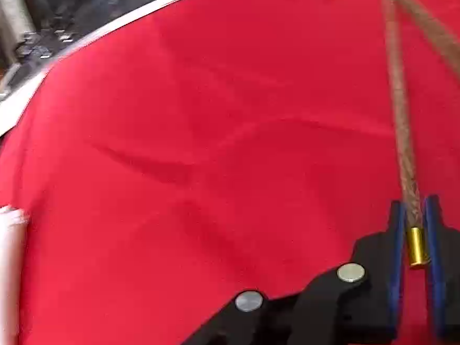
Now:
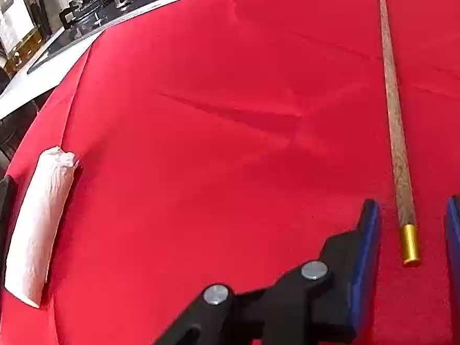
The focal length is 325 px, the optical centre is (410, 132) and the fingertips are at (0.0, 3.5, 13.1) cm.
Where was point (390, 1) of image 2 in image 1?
[302, 16]
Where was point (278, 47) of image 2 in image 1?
[188, 81]
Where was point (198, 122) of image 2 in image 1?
[116, 173]
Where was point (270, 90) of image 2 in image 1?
[175, 134]
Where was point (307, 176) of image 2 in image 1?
[200, 233]
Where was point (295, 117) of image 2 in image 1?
[191, 165]
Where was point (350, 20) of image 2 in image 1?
[258, 43]
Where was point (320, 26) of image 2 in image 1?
[229, 53]
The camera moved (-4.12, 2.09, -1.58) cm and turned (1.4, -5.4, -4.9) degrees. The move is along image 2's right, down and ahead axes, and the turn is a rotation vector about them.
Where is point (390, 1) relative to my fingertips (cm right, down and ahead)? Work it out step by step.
Same point in image 1: (302, 16)
Lens distortion: too large to triangulate
Depth ≈ 28.7 cm
Right of the camera ≈ -1.9 cm
Down from the camera ≈ -12.2 cm
From the fingertips = (right, down, depth) − fingertips = (-1.9, -12.2, 28.7) − (0.0, 3.5, 13.1) = (-1.9, -15.7, 15.6) cm
Between the fingers? no
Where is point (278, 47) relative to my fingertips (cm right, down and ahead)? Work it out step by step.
Same point in image 1: (188, 81)
Lens distortion: too large to triangulate
Depth ≈ 23.6 cm
Right of the camera ≈ -10.5 cm
Down from the camera ≈ -6.7 cm
From the fingertips = (right, down, depth) − fingertips = (-10.5, -6.7, 23.6) − (0.0, 3.5, 13.1) = (-10.5, -10.2, 10.5) cm
Between the fingers? no
